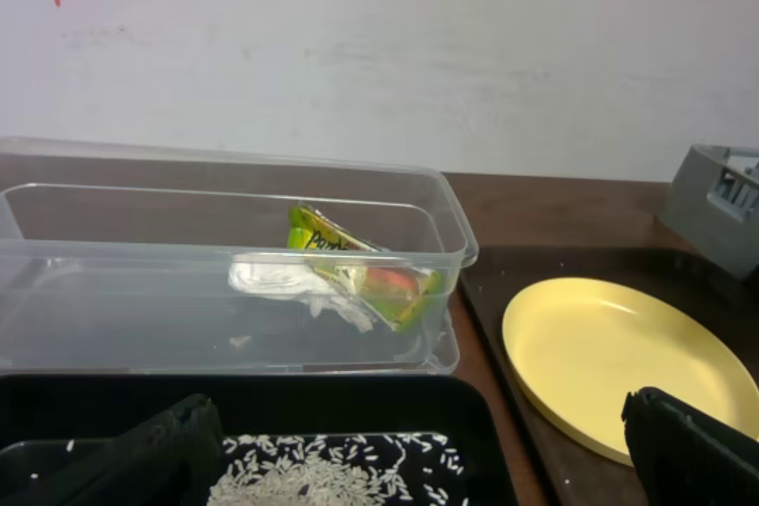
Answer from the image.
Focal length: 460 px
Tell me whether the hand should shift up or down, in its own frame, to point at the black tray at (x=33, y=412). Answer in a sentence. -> It's down.
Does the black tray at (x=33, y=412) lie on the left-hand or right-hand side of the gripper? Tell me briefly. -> Left, as far as I can tell.
